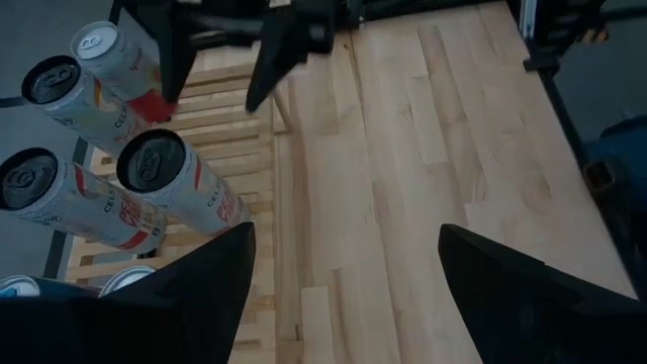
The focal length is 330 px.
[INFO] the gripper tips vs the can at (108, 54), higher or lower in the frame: lower
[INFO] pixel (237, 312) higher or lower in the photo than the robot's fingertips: lower
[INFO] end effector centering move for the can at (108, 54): 24 cm to the left, 7 cm up
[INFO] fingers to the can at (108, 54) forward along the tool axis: 27 cm
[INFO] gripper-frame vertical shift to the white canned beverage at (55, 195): 3 cm down
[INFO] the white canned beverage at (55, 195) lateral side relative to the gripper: left
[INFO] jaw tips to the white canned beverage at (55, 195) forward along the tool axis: 13 cm
